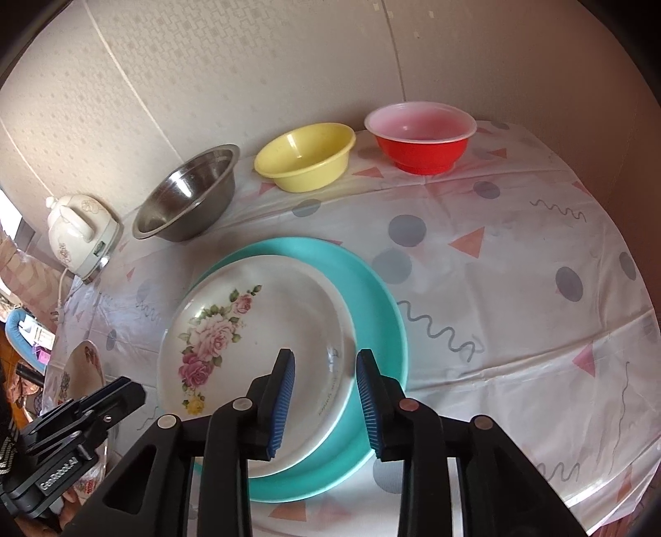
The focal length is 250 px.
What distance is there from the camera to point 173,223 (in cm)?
22.6

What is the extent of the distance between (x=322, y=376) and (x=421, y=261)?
0.108 meters

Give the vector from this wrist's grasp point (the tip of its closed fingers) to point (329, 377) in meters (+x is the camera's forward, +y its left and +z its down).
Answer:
(0.014, -0.002, 0.016)

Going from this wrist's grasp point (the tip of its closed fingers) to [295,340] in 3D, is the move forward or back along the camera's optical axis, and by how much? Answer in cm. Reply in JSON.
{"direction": "forward", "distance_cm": 3.9}

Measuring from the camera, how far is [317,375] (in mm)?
149

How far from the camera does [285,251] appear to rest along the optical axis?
0.212 m

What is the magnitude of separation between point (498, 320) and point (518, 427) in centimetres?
7.3

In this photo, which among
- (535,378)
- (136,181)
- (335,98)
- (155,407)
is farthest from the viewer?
(136,181)

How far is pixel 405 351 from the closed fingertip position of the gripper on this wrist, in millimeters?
47

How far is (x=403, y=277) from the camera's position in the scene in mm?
177

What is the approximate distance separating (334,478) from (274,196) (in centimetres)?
27.3

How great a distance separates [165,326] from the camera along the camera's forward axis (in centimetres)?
21.9

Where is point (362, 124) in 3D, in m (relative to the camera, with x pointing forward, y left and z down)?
(0.344, -0.059, -0.263)

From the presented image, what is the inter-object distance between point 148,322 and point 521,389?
33.9 cm

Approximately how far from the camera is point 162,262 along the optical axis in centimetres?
27.8

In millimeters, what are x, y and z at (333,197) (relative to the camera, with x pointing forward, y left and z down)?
(243, -8, -91)

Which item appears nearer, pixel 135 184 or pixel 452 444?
pixel 452 444

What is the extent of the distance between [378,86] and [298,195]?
23.1cm

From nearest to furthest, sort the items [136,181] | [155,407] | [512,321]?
[512,321] → [155,407] → [136,181]

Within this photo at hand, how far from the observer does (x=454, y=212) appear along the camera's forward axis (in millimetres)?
192

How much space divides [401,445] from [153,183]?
21.77 inches

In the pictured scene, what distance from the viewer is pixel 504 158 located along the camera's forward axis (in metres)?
0.213

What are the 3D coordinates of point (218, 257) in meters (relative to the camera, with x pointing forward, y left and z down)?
(0.246, 0.110, -0.033)

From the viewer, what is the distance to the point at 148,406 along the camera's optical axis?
6.91 inches

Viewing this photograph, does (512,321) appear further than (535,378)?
Yes

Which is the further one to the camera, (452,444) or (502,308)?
(502,308)

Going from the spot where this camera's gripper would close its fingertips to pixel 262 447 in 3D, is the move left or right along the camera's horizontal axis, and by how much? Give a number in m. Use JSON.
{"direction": "left", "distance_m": 0.020}
